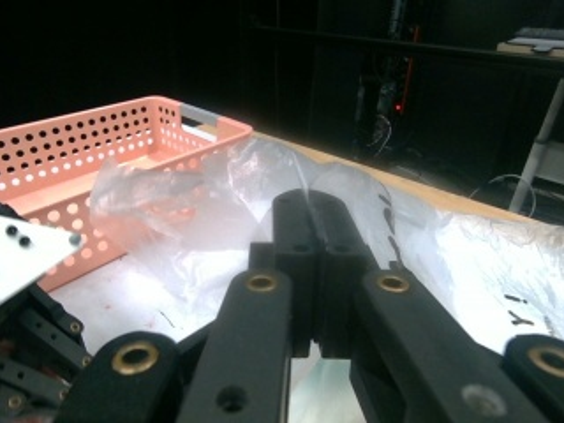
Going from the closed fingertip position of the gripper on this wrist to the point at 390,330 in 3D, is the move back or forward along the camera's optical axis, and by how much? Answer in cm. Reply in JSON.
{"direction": "back", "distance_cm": 5.2}

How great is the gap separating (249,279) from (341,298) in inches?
0.80

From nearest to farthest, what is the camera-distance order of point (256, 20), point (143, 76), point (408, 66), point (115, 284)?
point (115, 284) → point (143, 76) → point (256, 20) → point (408, 66)

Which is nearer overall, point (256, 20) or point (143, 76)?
point (143, 76)

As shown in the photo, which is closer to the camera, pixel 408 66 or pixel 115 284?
pixel 115 284

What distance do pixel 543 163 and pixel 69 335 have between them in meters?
1.70

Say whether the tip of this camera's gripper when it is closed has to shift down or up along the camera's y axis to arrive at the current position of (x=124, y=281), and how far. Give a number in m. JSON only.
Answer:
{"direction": "down", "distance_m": 0.054}

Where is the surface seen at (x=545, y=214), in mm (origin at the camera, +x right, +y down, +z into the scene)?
(1163, 12, 1705)

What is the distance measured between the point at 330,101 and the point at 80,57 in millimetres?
940

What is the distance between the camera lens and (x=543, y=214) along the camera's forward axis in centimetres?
170.5

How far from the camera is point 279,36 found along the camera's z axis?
1358 millimetres

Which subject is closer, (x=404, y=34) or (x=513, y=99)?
(x=513, y=99)

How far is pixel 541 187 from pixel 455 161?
38.3cm

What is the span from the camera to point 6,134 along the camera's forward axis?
41.7cm

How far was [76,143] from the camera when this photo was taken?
1.573 feet

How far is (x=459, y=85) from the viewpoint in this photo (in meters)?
1.73

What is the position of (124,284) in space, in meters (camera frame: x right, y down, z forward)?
(-0.137, 0.063, 0.329)

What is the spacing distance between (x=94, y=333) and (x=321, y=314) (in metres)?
0.26

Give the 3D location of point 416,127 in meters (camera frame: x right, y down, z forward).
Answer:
(0.697, -0.434, 1.997)

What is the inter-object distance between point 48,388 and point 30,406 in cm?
1.0

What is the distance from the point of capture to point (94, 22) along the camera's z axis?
3.480 ft

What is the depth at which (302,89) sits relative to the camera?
1.51 m

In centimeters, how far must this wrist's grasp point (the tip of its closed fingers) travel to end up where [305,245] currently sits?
3.0

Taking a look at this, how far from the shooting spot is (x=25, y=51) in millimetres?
937

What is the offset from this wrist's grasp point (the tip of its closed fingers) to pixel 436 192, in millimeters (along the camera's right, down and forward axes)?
(195, -31, 394)

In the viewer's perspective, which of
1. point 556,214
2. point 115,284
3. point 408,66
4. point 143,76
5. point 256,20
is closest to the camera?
point 115,284

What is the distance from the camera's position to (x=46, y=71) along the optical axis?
99.1 centimetres
